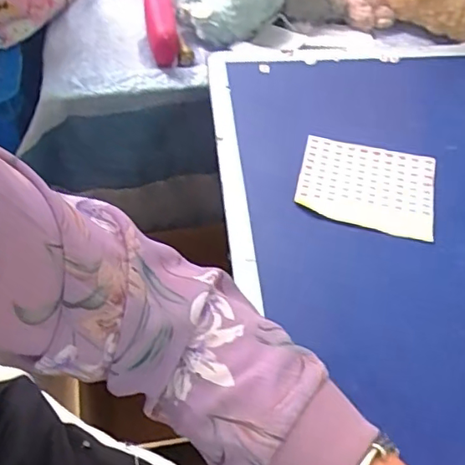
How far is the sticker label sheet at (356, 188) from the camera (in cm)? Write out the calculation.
Edges: (298, 176), (433, 200)
Physical span ≈ 12.7 cm
Span in the image = √((433 − 298)² + (200 − 176)²) = 137 px
Focal length ≈ 550 px
Distance from the camera = focal length × physical span ÷ span in the image = 550 × 12.7 ÷ 137 = 51.0 cm
